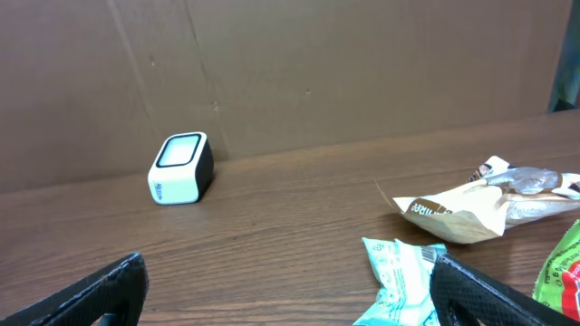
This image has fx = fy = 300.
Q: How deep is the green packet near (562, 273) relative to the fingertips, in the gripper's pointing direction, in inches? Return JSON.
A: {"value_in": 3.2}
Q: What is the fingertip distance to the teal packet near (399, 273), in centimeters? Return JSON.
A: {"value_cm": 20.9}
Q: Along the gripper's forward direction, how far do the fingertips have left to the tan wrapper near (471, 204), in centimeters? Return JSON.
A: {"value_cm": 16.7}
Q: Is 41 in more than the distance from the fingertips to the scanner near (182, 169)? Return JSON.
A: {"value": true}
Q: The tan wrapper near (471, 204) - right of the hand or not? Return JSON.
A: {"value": true}
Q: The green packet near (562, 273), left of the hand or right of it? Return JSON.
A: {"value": "right"}
